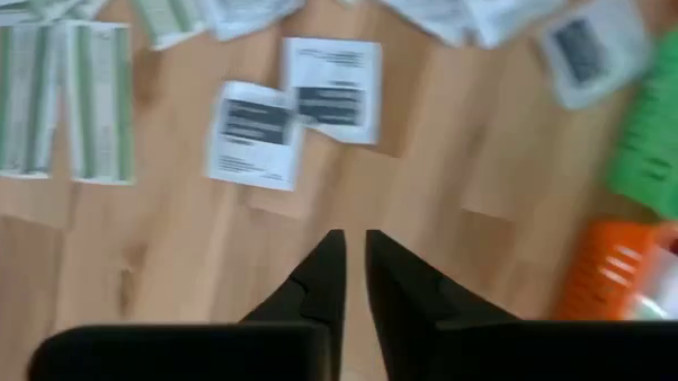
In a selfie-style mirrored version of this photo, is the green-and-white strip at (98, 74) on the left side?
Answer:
no
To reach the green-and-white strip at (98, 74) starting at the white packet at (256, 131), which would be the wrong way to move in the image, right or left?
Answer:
right
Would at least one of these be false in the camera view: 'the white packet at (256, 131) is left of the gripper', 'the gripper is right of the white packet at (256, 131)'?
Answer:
no
